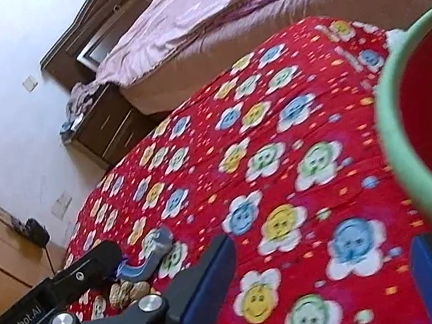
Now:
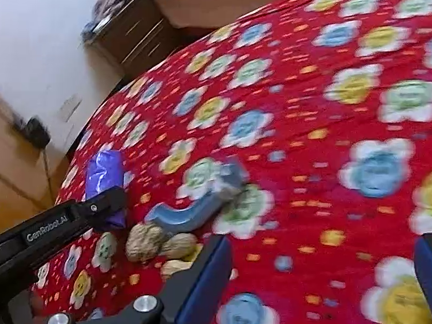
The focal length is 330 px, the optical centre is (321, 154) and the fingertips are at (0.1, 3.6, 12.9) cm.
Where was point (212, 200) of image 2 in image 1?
[153, 256]
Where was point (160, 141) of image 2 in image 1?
[126, 223]
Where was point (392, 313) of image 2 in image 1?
[248, 308]
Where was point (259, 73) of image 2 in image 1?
[182, 159]
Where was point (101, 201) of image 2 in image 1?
[86, 269]
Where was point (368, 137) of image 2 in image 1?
[238, 194]
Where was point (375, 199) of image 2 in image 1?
[240, 236]
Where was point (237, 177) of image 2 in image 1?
[167, 238]
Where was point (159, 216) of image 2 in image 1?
[122, 272]
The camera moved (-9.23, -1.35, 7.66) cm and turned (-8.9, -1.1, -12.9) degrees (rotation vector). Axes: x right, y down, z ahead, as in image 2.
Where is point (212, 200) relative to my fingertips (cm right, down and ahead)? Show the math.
Same point in image 1: (153, 256)
Lens distortion: too large to triangulate
Estimated depth: about 19.8 cm
Right of the camera: about -6.8 cm
Down from the camera: about 2.9 cm
From the fingertips = (right, down, depth) - fingertips = (-6.8, 2.9, 19.8) - (0.1, 3.6, 12.9) = (-6.9, -0.7, 6.9) cm
Between the fingers? no
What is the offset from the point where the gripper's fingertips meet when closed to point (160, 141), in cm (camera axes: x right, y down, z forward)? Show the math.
Same point in image 1: (126, 223)
Lens distortion: too large to triangulate
Estimated depth: about 29.4 cm
Right of the camera: about -15.7 cm
Down from the camera: about -1.2 cm
From the fingertips = (right, down, depth) - fingertips = (-15.7, -1.2, 29.4) - (0.1, 3.6, 12.9) = (-15.8, -4.8, 16.5) cm
Between the fingers? no
